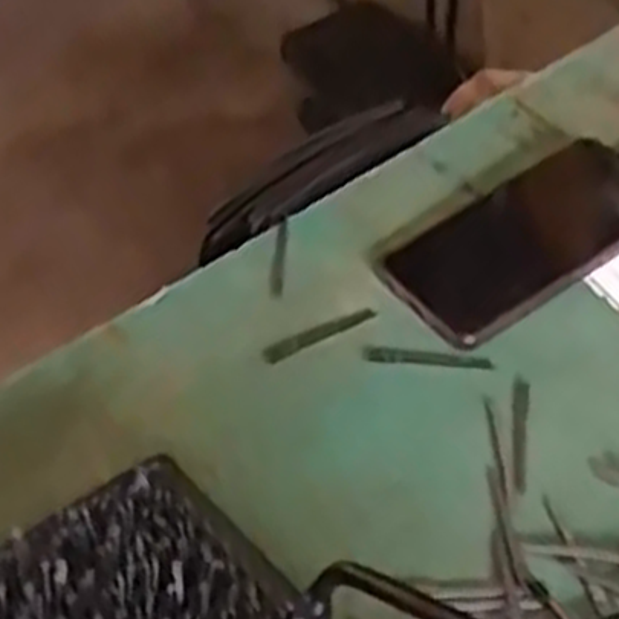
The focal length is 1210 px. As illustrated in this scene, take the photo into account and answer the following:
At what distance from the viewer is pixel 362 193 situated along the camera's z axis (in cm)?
69.6

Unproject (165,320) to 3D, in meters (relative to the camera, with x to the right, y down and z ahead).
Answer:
(-0.074, 0.006, 0.630)

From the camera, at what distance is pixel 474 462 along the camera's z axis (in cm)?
56.9

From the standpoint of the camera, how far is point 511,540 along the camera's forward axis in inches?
21.16

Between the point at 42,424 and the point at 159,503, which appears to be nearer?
the point at 159,503

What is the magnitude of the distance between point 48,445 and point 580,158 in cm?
34.4

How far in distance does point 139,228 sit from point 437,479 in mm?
1201

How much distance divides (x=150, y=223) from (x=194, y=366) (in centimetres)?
113.0

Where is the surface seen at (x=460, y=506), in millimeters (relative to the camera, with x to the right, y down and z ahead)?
(69, 91, 553)

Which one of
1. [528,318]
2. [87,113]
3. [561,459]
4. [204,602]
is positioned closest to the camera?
[204,602]

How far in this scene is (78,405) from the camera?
0.588 meters

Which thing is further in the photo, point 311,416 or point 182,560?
point 311,416

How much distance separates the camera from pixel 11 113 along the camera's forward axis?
1.773 meters

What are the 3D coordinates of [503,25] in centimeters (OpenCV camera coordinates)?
(24.0, -35.1, 148.9)

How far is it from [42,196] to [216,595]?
4.299 feet

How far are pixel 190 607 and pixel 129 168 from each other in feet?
4.462

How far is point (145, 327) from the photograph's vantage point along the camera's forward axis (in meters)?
0.627

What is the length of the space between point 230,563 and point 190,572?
17 mm

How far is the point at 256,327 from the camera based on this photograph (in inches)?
24.66

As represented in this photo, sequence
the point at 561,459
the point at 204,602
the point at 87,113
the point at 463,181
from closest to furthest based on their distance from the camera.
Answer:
the point at 204,602
the point at 561,459
the point at 463,181
the point at 87,113

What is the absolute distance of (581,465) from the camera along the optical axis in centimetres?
57.1

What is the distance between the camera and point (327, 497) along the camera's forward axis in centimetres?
56.1
